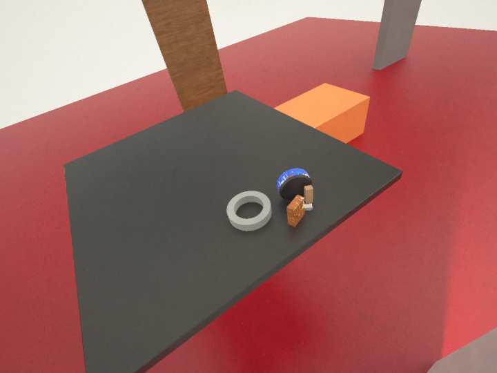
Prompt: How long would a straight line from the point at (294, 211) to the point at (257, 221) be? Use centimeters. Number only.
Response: 9

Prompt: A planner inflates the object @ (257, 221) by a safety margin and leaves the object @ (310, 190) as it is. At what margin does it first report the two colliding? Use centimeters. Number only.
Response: 9

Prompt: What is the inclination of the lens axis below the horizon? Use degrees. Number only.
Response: 43

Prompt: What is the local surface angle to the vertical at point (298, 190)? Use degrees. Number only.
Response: 0

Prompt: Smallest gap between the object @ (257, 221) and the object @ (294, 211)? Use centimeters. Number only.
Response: 5

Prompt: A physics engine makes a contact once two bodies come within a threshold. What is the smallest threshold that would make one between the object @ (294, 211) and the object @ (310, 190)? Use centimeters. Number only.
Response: 3

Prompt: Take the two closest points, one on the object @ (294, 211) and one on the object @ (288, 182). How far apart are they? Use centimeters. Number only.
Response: 3

